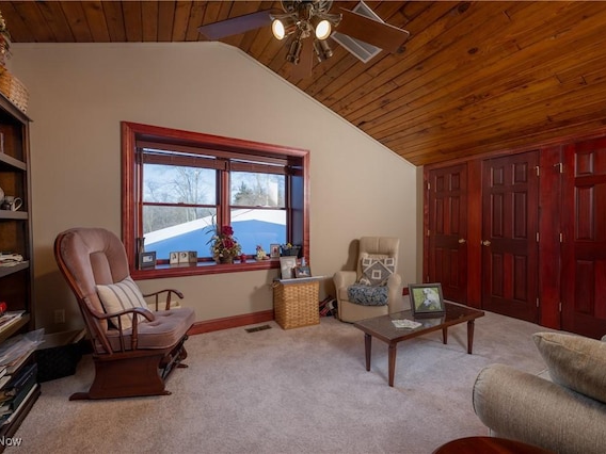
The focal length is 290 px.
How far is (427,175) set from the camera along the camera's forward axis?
14.7 ft

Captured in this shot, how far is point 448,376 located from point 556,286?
6.47 ft

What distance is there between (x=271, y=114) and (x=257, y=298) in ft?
7.25

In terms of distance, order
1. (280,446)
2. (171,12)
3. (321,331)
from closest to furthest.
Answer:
(280,446), (171,12), (321,331)

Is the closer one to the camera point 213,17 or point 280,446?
point 280,446

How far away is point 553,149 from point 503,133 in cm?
52

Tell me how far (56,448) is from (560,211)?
4558 mm

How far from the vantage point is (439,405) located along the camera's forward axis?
186 centimetres

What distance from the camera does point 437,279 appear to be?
4.37 metres

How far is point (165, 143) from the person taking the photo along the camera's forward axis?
312 cm

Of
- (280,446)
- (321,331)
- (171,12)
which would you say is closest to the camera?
(280,446)

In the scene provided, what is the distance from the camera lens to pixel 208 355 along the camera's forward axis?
8.46 ft

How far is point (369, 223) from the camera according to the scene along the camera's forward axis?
166 inches

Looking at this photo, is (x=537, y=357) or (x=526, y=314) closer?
(x=537, y=357)

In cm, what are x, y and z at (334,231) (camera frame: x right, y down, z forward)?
(43, 7, 392)

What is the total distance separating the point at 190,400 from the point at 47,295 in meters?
1.66

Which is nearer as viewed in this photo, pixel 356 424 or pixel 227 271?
pixel 356 424

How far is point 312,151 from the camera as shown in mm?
3754

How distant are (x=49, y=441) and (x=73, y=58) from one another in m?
2.93

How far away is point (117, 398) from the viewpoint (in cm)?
195

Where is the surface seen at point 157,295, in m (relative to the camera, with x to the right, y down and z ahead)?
(-1.29, 0.61, 2.58)

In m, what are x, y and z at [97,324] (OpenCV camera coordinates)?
(-1.33, 0.63, 1.89)

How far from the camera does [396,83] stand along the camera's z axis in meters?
2.99
